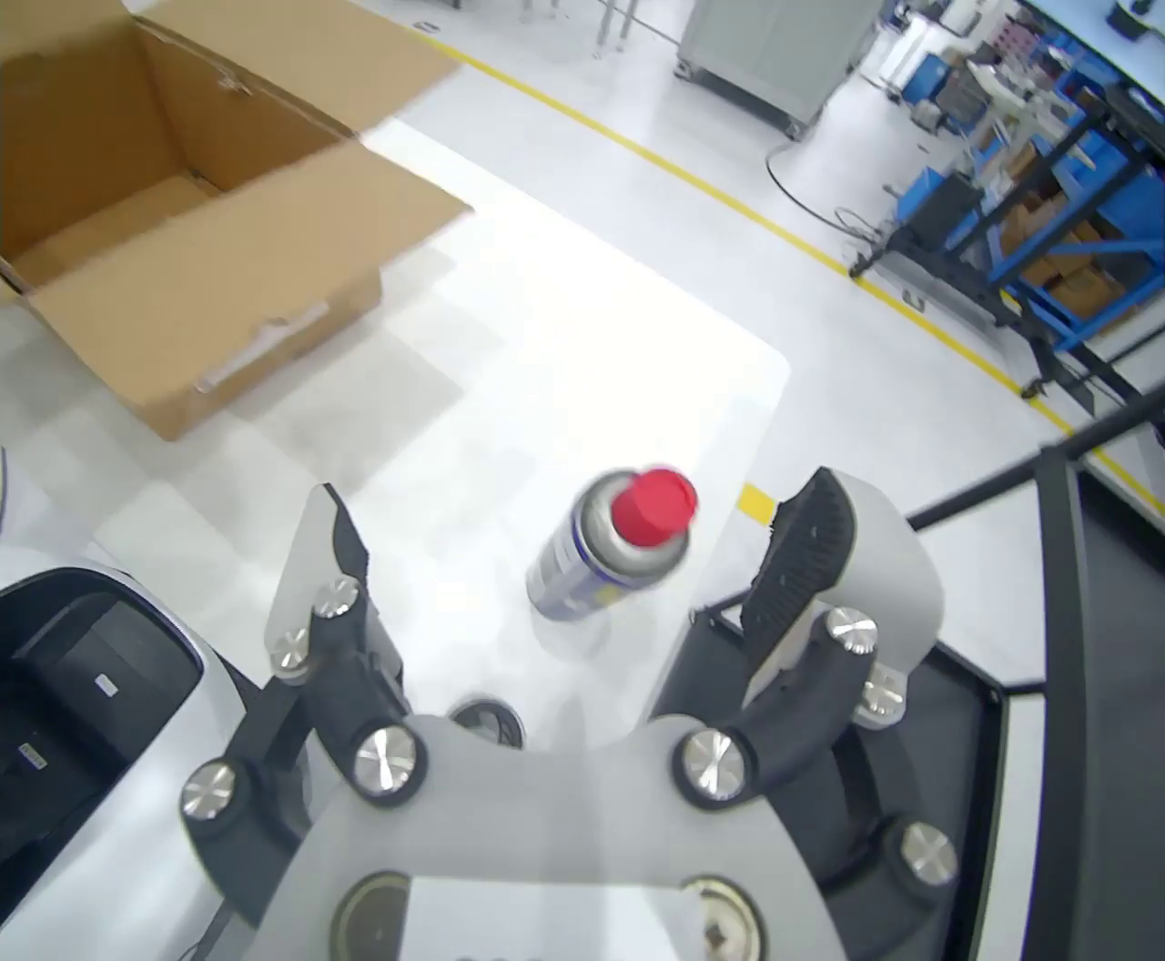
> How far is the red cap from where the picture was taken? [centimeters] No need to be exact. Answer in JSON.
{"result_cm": 20}
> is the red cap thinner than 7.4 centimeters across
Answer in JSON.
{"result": true}
